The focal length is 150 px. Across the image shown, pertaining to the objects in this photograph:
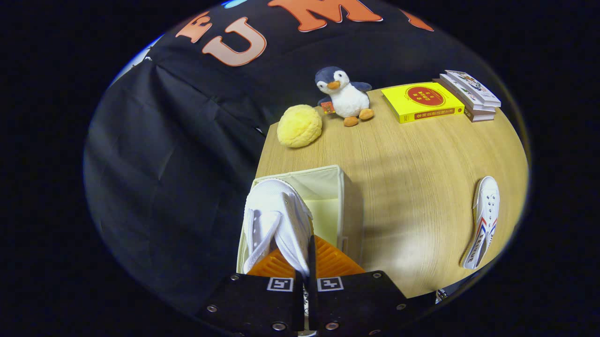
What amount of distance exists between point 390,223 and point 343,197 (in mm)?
179

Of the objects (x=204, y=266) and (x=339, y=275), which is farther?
(x=204, y=266)

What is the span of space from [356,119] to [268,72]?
51.4cm

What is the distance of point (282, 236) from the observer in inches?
4.46

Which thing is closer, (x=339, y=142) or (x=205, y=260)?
(x=339, y=142)

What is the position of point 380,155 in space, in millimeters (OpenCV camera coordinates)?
(200, -60, 370)

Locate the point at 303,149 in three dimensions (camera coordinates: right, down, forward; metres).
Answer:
(-0.006, -0.104, 0.533)

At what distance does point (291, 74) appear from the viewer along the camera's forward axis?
0.570 metres

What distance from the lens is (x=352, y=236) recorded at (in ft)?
0.727

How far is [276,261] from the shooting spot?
9.3cm

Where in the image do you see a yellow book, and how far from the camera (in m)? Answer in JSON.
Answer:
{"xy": [422, 102], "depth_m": 0.321}

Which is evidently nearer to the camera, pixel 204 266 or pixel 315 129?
pixel 315 129

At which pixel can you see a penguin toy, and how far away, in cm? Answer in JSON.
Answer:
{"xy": [344, 96], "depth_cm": 39.8}

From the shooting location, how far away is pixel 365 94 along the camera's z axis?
39.8 cm

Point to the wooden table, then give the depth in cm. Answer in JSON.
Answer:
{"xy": [412, 187], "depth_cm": 29.0}

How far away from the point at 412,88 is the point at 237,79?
0.816m

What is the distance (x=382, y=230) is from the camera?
11.23 inches

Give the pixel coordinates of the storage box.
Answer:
(340,196)

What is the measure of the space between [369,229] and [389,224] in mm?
47

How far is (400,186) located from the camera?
12.13 inches

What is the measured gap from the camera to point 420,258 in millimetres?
203
